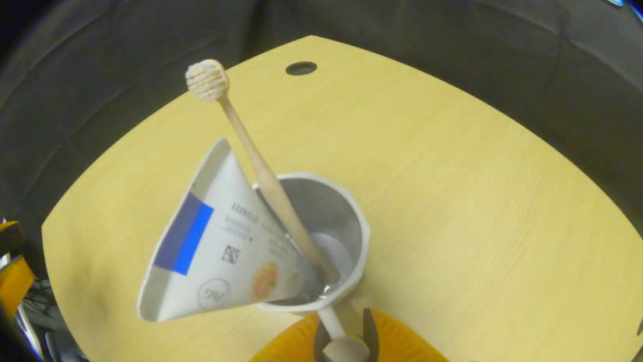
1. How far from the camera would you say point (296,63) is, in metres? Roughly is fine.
Depth: 0.44 metres.
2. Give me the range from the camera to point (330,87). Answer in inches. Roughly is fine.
It's 15 inches away.
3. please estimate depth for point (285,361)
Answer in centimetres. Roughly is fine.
8 centimetres, roughly.
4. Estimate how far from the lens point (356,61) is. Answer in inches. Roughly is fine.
Approximately 17 inches.
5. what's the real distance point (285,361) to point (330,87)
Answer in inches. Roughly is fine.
It comes to 15 inches.
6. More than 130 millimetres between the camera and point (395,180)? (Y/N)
Y
